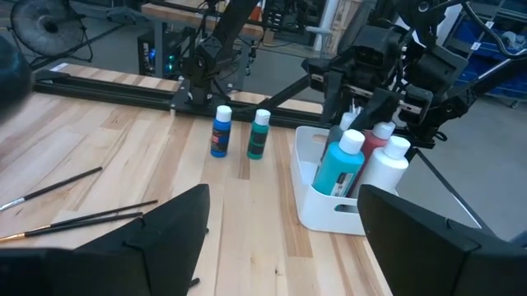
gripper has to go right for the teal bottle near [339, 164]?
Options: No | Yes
Yes
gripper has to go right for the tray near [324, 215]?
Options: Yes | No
Yes
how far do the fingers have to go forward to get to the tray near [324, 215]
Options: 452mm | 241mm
241mm
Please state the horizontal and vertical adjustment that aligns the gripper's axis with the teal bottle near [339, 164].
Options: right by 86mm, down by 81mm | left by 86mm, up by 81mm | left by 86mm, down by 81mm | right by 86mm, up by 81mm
right by 86mm, down by 81mm
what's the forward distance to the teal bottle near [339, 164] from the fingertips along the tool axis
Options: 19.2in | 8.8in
8.8in
